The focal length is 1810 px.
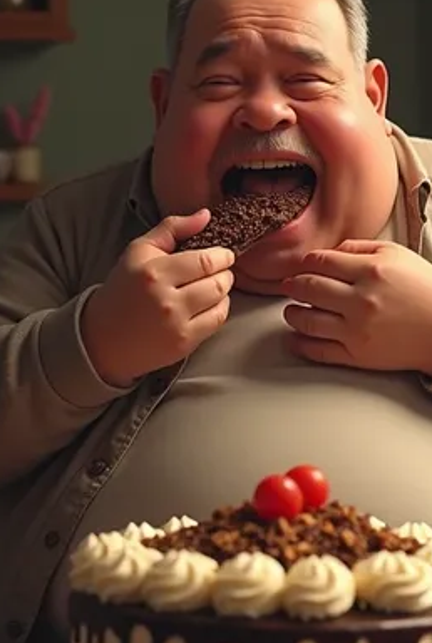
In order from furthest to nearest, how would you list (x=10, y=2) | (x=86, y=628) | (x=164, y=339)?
(x=10, y=2) → (x=164, y=339) → (x=86, y=628)

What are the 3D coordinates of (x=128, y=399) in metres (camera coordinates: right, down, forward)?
(-0.09, 0.08, 1.77)

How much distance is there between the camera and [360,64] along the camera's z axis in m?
2.00

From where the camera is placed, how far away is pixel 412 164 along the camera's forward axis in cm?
198

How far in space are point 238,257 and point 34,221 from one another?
0.85 feet

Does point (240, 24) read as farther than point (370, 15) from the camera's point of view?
No

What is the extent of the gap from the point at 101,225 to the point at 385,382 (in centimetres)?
40

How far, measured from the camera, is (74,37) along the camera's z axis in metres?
4.77

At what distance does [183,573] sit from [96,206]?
3.14ft

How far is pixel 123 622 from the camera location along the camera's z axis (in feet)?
3.68

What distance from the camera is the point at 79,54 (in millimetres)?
4930

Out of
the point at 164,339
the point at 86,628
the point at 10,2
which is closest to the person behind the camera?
the point at 86,628

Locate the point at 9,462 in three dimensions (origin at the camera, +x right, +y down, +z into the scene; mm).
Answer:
(-200, 137, 1766)

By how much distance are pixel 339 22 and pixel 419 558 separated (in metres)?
0.93

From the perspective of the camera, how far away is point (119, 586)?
1.14 m

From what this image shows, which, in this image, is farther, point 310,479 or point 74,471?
point 74,471

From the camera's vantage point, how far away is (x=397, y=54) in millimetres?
5054

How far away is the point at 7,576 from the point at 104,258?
379mm

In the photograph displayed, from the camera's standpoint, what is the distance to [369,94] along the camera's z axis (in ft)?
6.73

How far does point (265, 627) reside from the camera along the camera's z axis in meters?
1.08

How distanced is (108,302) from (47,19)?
10.3 ft

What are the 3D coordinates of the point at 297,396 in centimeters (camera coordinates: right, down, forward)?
(8, 7, 175)

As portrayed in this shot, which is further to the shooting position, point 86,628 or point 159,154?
point 159,154
